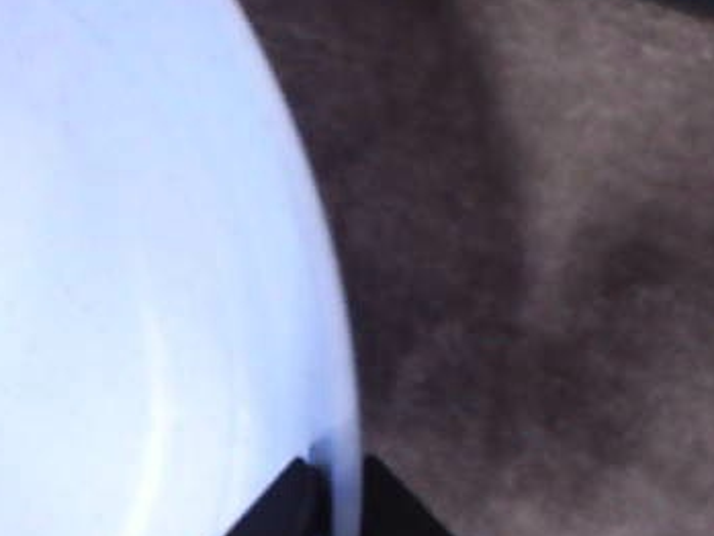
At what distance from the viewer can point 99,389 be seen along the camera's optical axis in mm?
146

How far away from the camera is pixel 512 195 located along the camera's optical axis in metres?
0.126

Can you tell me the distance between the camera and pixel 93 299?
145 millimetres

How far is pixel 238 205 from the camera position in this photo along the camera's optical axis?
13.2cm

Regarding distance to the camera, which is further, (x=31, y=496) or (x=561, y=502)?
(x=31, y=496)

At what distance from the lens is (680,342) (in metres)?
0.120

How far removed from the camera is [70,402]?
0.487 ft

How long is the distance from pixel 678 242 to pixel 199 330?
69 millimetres

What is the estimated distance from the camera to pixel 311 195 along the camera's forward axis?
0.429 feet

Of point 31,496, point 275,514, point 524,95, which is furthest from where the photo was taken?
point 31,496

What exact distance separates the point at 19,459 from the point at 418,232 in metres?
0.078

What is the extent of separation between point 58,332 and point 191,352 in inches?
0.98

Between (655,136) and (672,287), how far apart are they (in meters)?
0.019

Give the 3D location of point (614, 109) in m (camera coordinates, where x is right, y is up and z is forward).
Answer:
(0.033, 0.020, 0.120)

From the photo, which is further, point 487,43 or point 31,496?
point 31,496

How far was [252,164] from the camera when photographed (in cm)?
13.0

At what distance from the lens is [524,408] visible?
12.8 cm

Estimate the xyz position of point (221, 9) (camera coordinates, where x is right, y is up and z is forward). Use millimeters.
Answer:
(-19, 36, 127)

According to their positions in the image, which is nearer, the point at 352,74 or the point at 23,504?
the point at 352,74

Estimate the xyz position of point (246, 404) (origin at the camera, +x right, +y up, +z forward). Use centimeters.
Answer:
(-1.6, -2.0, 13.5)

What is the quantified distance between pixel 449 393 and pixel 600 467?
0.074 feet

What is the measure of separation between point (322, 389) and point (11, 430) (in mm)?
61

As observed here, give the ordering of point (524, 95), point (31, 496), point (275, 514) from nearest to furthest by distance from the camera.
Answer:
point (275, 514)
point (524, 95)
point (31, 496)
